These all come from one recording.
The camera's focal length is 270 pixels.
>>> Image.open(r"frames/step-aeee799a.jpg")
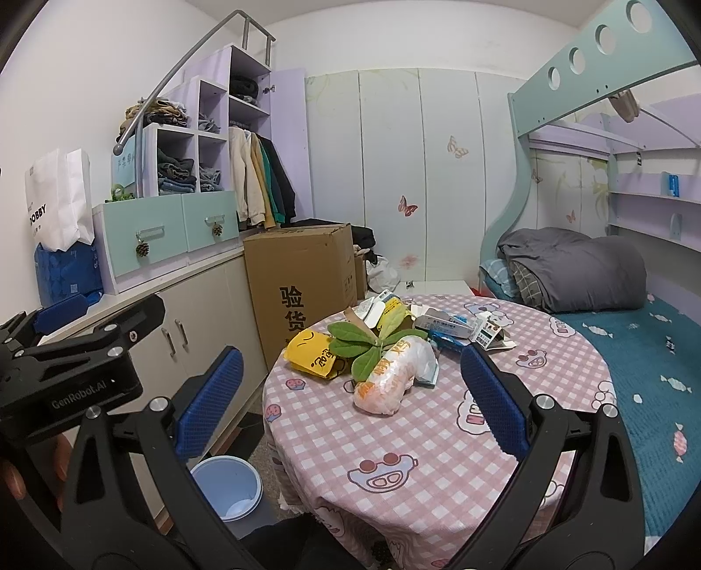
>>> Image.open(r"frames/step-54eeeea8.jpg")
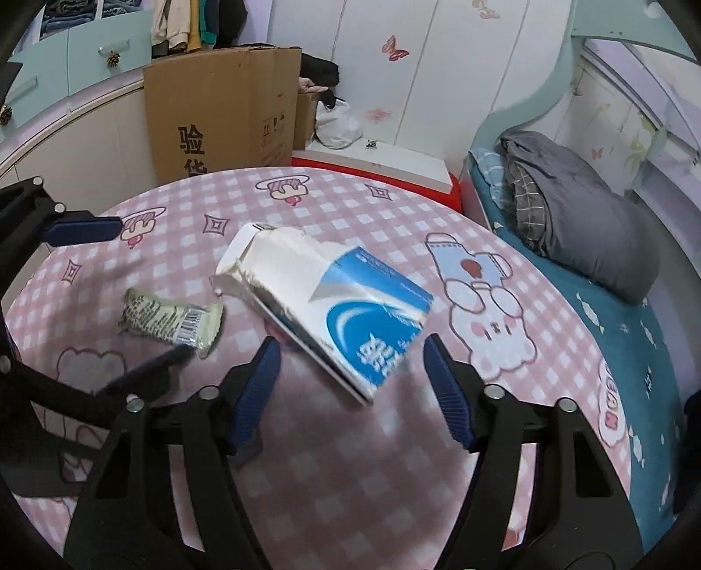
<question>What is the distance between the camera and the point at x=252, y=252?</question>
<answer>I'd estimate 0.5 feet.</answer>
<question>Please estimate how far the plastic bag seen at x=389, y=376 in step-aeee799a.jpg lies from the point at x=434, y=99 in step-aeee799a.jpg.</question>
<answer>I'd say 5.7 feet.</answer>
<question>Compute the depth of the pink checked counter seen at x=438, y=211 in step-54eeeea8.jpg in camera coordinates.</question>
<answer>I'd estimate 0.9 feet.</answer>
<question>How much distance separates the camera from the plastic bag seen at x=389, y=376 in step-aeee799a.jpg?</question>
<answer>About 1.0 feet.</answer>
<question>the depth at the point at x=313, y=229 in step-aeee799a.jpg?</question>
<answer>It's about 4.0 feet away.</answer>
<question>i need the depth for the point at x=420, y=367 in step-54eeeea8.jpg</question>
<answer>Around 0.5 feet.</answer>
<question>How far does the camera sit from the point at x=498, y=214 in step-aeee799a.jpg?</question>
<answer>5.1 feet or so.</answer>
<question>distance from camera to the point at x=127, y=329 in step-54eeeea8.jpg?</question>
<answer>About 0.4 feet from the camera.</answer>
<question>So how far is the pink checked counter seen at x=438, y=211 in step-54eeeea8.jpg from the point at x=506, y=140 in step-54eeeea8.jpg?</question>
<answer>That's roughly 3.6 feet.</answer>
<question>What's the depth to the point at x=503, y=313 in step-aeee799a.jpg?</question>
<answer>1.7 feet, roughly.</answer>
